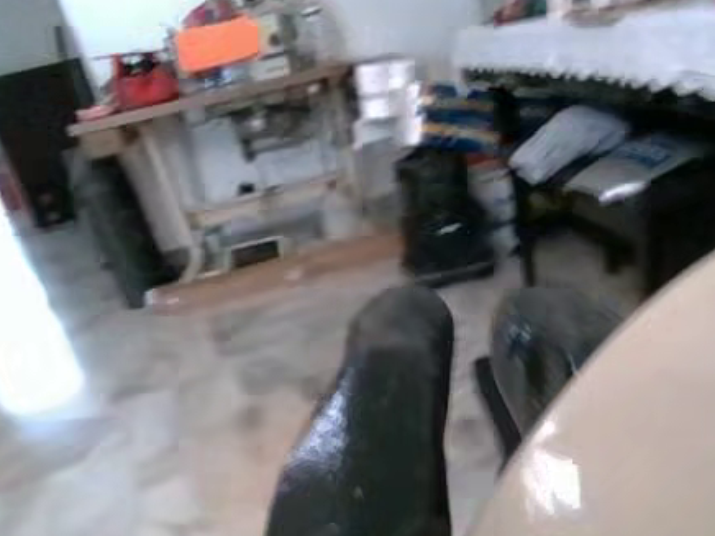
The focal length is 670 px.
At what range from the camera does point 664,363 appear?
2.77 inches

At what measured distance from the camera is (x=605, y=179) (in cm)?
121.6

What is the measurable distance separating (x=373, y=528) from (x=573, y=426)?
3.5 cm

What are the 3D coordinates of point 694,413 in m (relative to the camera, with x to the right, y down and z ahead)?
(0.035, 0.015, 0.067)

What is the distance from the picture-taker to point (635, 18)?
1130 mm

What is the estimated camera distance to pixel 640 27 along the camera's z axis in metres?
1.111

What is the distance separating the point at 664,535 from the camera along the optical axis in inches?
2.44

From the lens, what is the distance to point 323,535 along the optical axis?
93mm

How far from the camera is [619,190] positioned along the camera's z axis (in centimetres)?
117.8

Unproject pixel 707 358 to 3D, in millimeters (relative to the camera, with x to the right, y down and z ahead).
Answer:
(37, 9, 67)

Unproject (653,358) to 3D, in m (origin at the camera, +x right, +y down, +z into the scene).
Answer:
(0.034, 0.010, 0.073)

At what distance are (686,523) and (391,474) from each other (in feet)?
0.180

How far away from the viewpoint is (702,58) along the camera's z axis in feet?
3.200

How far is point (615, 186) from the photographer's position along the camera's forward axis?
119.0cm
